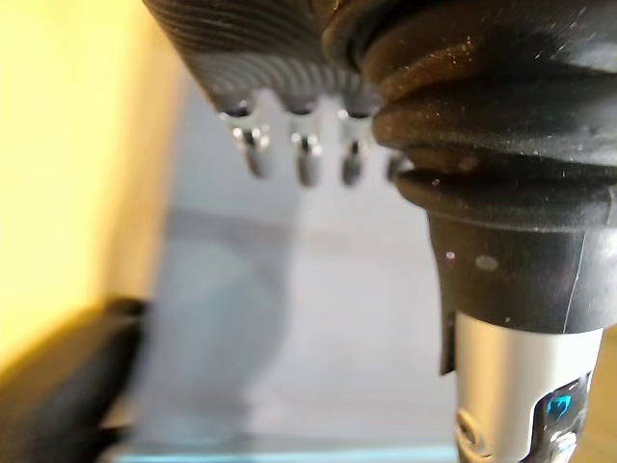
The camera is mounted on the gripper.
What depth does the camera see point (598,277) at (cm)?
6.1 centimetres

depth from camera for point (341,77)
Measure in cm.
9.9 centimetres

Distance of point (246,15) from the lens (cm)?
7.2 centimetres

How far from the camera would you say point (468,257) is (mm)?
69 millimetres

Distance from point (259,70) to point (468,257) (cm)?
8.1 centimetres

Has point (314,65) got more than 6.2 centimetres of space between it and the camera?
yep

